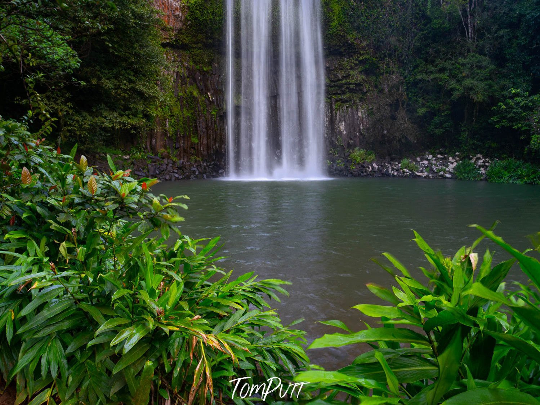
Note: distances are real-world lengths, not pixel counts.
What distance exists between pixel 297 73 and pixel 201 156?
7360 millimetres

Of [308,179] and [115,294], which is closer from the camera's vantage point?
[115,294]

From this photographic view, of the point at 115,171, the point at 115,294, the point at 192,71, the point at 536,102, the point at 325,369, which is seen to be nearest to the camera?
the point at 115,294

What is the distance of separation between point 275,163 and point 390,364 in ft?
60.1

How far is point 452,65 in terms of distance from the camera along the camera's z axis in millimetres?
17781

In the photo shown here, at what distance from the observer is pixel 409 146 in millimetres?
19625

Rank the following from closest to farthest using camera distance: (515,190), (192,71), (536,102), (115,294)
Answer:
(115,294) < (515,190) < (536,102) < (192,71)

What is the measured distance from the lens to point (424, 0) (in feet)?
63.5

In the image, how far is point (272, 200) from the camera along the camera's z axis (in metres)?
9.12

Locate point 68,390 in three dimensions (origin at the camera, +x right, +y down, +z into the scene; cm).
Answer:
(-69, 64, 113)

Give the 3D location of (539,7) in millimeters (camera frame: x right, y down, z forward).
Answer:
(12036, -8701, 14742)

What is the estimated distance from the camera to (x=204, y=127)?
18.0 m

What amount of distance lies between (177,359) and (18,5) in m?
2.31

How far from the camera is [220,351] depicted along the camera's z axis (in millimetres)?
1273

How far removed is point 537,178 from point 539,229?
38.0ft

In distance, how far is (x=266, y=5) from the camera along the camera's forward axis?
60.2 ft

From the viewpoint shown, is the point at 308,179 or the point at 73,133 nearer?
the point at 73,133

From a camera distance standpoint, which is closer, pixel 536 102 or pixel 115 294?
pixel 115 294

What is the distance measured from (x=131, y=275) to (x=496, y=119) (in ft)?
64.4

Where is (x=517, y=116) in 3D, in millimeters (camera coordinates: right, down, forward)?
(11600, -4038, 15469)

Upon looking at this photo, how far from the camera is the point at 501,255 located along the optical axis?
4.34 meters

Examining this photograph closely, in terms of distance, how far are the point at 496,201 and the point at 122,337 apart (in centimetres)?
1031

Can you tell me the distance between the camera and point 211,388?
1077mm
